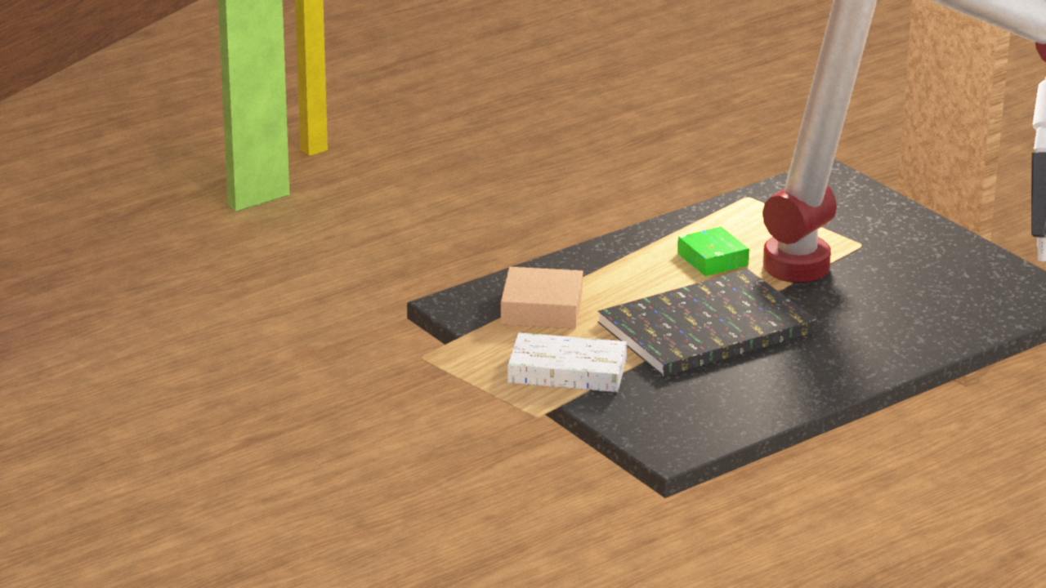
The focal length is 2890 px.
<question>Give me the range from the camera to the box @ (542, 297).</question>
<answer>about 385cm</answer>
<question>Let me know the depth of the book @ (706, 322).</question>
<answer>about 383cm</answer>
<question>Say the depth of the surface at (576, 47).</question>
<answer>about 657cm</answer>
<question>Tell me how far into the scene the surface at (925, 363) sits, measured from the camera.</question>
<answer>about 377cm</answer>
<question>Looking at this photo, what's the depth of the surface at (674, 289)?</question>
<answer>about 391cm</answer>
